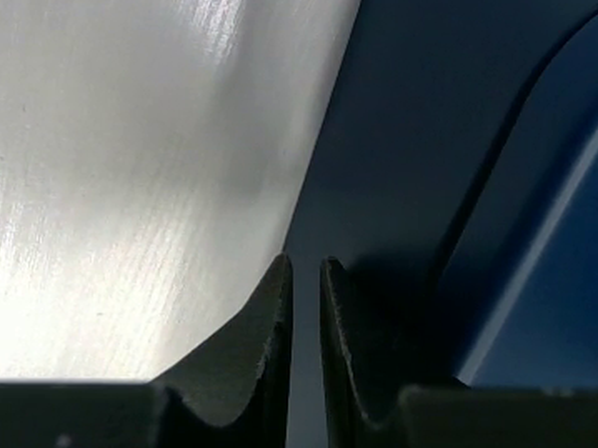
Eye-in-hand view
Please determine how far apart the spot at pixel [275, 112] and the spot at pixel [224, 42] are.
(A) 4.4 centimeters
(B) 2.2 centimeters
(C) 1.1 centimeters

B

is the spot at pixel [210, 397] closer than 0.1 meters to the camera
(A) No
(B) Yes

B

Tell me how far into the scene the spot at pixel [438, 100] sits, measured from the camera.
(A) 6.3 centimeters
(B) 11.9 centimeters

B

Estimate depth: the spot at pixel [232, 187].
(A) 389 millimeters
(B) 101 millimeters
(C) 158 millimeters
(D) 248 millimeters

C

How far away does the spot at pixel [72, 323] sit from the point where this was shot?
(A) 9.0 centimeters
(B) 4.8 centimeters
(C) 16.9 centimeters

C

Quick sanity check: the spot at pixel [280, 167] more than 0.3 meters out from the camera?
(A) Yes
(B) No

B

